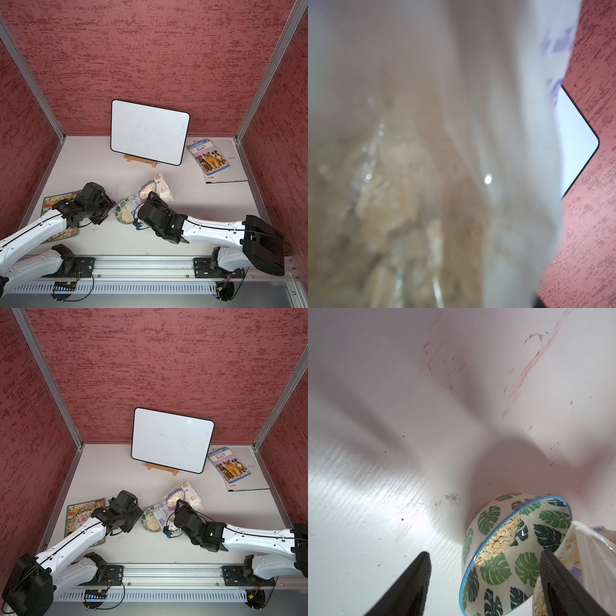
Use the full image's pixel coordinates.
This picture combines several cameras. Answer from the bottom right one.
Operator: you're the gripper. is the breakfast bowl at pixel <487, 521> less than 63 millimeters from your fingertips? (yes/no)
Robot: yes
